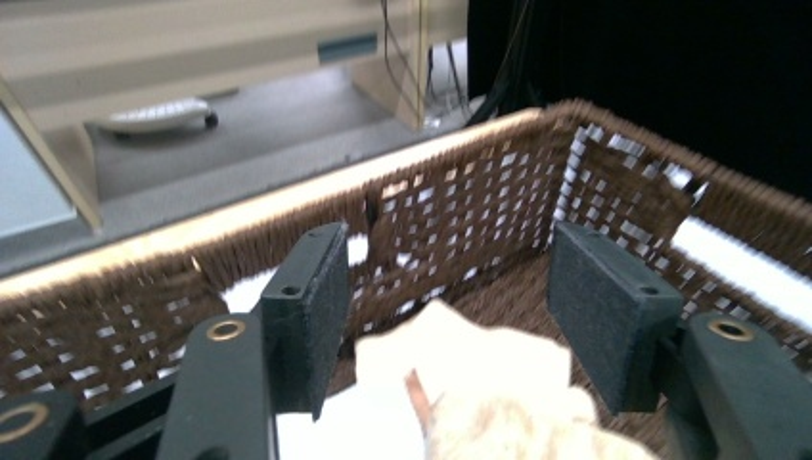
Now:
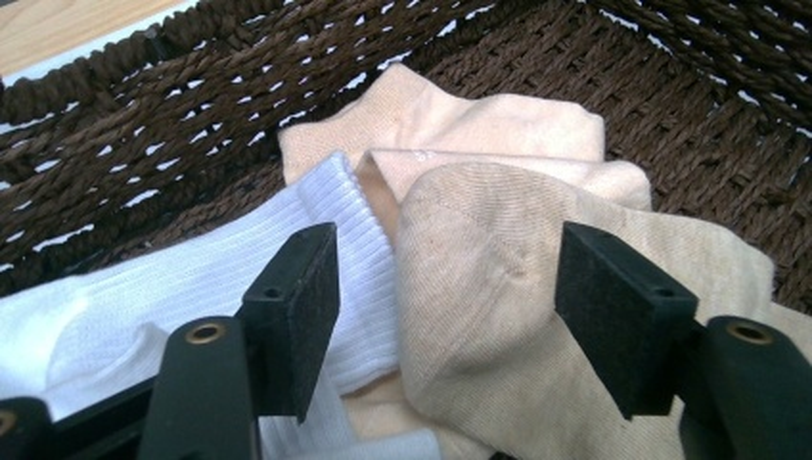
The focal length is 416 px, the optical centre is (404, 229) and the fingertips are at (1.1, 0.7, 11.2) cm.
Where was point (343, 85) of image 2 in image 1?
[398, 310]
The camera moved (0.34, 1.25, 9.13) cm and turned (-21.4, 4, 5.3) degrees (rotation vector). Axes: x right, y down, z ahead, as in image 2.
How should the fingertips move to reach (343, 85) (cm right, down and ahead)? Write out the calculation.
Match in image 1: (398, 310)
Lens distortion: small
With the camera's turn undone = (398, 310) rotated by (21.4, -4, -5.3) degrees = (369, 155)
Parallax in y = 155 - 85 = 70 px
Pixels from centre = 155 - 229 = -74 px
Depth = (focal length * move down - pixels from centre * move ahead) / parallax = (416 * 1.25 - (-74) * 9.13) / 70 = (520 - (-675.62)) / 70 = 1195.62 / 70 = 17.1 cm
Right of the camera = (x - centre x) * depth / focal length = (343 - 404) * 17.1 / 416 = -2.5 cm
Down from the camera = (y - centre y) * depth / focal length = (85 - 229) * 17.1 / 416 = -5.9 cm
From the fingertips = (right, down, depth) - fingertips = (-2.5, -5.9, 17.1) - (1.1, 0.7, 11.2) = (-3.6, -6.6, 5.9) cm
Would the fingertips close on that exact spot? no
